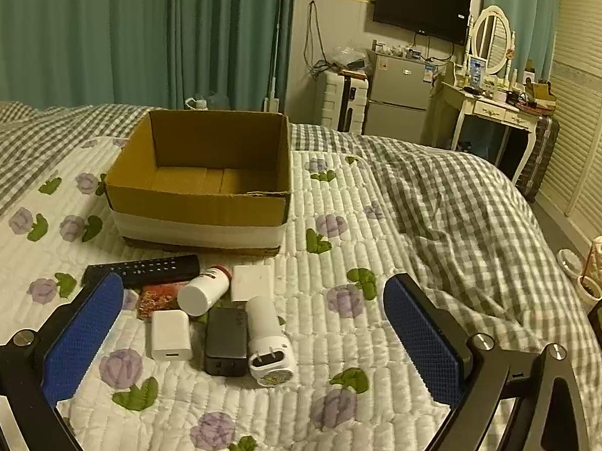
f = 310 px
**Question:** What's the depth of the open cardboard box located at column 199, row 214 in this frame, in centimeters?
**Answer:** 34.7 cm.

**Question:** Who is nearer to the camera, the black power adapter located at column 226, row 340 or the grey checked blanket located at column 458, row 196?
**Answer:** The black power adapter.

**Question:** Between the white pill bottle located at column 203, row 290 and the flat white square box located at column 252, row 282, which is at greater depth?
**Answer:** The flat white square box.

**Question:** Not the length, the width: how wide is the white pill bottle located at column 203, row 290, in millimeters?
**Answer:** 34 mm.

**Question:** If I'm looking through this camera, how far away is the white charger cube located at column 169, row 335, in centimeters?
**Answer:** 27.9 cm.

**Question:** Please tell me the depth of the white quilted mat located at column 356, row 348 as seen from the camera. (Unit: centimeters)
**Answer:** 26.4 cm.

